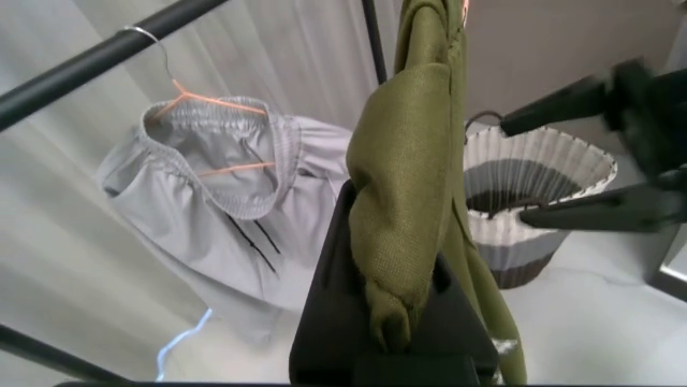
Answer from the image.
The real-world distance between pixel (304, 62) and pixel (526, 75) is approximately 0.986 meters.
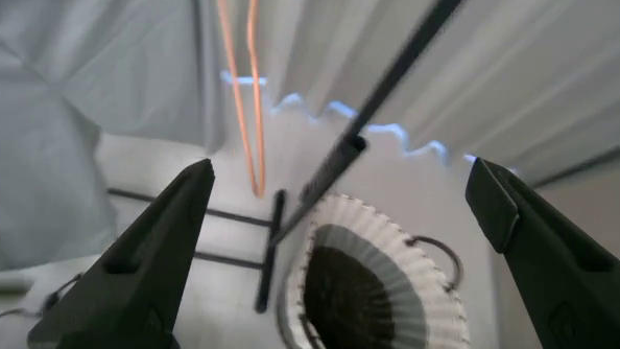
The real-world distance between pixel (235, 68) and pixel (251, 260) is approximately 0.718 meters.
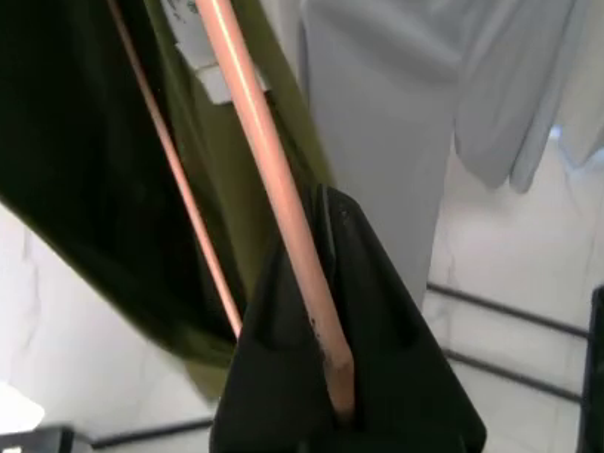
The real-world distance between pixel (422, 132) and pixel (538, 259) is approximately 0.764 meters.
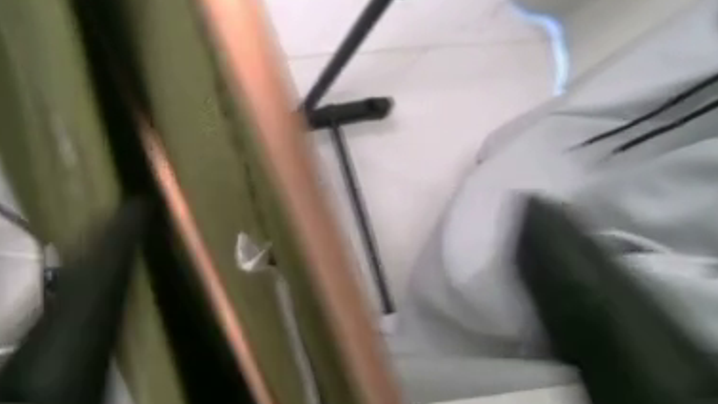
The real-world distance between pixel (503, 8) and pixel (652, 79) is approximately 1.027 meters.
